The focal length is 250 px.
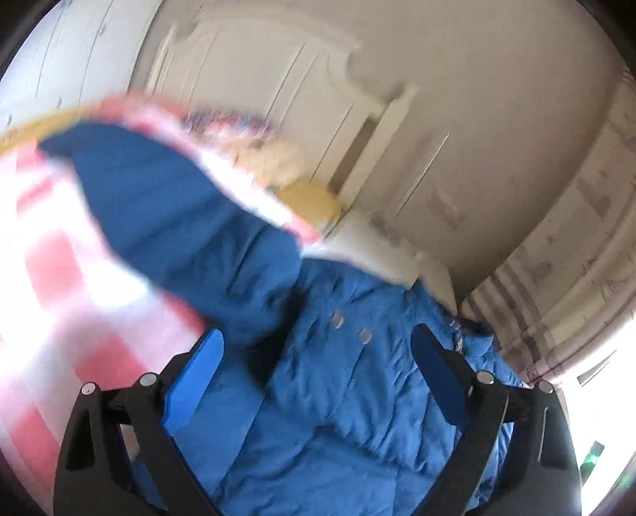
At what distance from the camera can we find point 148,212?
0.206m

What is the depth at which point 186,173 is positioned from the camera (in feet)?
0.853

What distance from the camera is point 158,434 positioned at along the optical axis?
0.139 ft

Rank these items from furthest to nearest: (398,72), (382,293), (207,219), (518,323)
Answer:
(398,72)
(518,323)
(382,293)
(207,219)

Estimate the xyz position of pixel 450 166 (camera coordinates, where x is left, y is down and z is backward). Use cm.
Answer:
(-56.3, -39.8, -86.3)

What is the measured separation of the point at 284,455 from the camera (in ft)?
0.473

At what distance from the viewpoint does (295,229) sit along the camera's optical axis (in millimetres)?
391

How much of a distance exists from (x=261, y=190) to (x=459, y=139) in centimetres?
88.5

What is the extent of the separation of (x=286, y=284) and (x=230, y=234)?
7.8 centimetres

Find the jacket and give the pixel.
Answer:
(357, 376)

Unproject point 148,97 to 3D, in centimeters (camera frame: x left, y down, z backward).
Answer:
(98.4, -96.0, -93.4)

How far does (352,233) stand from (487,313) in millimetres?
599

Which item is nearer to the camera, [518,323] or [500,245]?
[518,323]

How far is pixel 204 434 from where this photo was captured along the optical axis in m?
0.125

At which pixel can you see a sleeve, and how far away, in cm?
[179,214], 23.0 cm

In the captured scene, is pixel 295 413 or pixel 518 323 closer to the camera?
pixel 295 413

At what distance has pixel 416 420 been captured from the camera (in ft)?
0.628

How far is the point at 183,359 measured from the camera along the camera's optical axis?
80 millimetres

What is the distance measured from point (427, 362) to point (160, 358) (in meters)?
0.189
